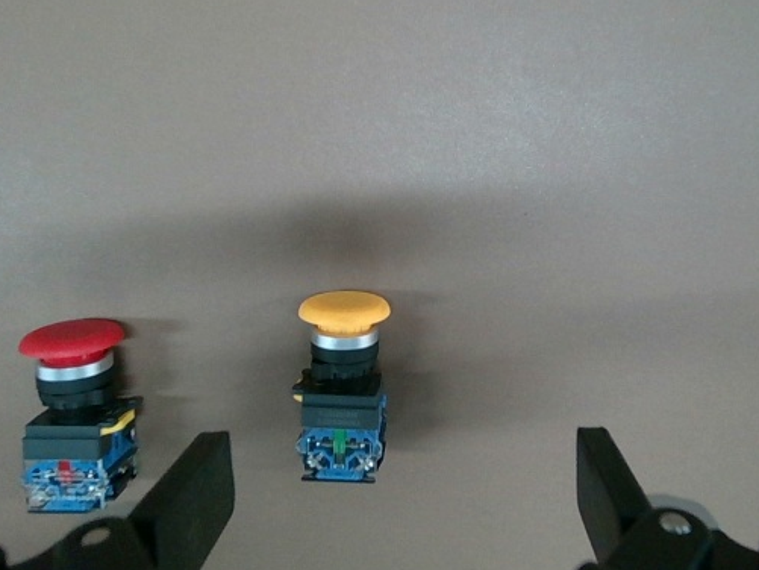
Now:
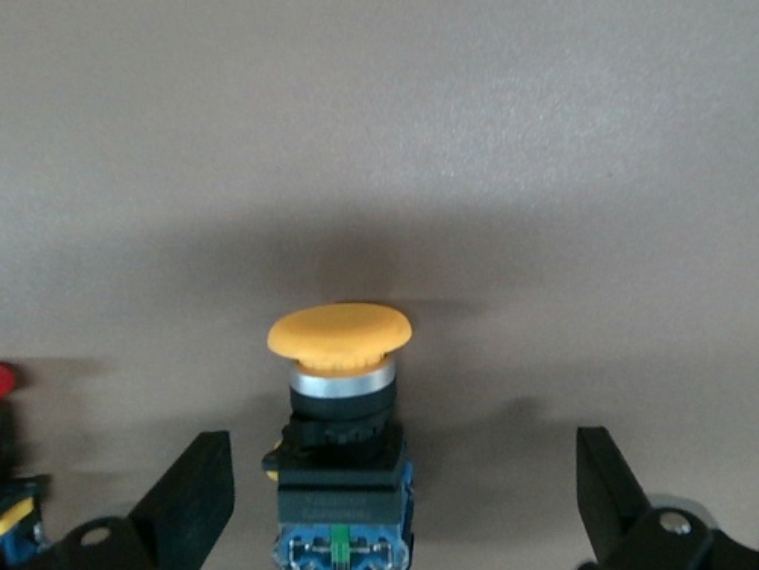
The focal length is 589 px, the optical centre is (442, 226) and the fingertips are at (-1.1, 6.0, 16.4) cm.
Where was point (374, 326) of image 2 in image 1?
[367, 306]
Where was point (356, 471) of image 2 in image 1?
[351, 396]
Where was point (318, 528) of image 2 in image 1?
[326, 431]
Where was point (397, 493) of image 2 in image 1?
[377, 411]
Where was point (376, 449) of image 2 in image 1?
[364, 384]
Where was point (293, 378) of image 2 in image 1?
[313, 336]
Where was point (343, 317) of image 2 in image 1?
[347, 300]
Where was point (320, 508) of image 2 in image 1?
[328, 418]
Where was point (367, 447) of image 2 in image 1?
[359, 382]
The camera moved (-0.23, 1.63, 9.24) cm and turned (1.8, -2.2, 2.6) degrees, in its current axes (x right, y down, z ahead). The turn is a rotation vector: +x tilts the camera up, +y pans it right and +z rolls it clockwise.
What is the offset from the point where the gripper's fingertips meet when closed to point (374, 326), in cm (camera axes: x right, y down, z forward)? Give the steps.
Same point in image 1: (367, 306)
Lens distortion: small
Without the rotation = (367, 306) rotated by (-1.8, 2.2, -2.6) degrees = (394, 327)
Shift in x = 394 - 374 = 20 px
Pixels from centre = 394 - 442 = -48 px
Depth = (focal length * move right - pixels from centre * move ahead) / shift = (589 * (-0.23) - (-48) * 9.24) / 20 = (-135.47 - (-443.52)) / 20 = 308.05 / 20 = 15.4 cm
Right of the camera = (x - centre x) * depth / focal length = (374 - 442) * 15.4 / 589 = -1.8 cm
Down from the camera = (y - centre y) * depth / focal length = (326 - 226) * 15.4 / 589 = 2.6 cm
Offset = (right, down, depth) - fingertips = (-1.8, 2.6, 15.4) - (-1.1, 6.0, 16.4) = (-0.7, -3.4, -1.0) cm
Would the fingertips close on that exact spot? no
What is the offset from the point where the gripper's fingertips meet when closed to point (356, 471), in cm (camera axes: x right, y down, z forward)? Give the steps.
Same point in image 1: (351, 396)
Lens distortion: small
Without the rotation = (351, 396) rotated by (-1.8, 2.2, -2.6) degrees = (381, 419)
Shift in y = 419 - 471 = -52 px
Pixels from centre = 419 - 226 = 193 px
Depth = (focal length * move down - pixels from centre * move ahead) / shift = (589 * 1.63 - 193 * 9.24) / (-52) = (960.07 - 1783.32) / (-52) = -823.25 / (-52) = 15.8 cm
Right of the camera = (x - centre x) * depth / focal length = (356 - 442) * 15.8 / 589 = -2.3 cm
Down from the camera = (y - centre y) * depth / focal length = (471 - 226) * 15.8 / 589 = 6.6 cm
Offset = (right, down, depth) - fingertips = (-2.3, 6.6, 15.8) - (-1.1, 6.0, 16.4) = (-1.2, 0.6, -0.6) cm
Would the fingertips close on that exact spot? yes
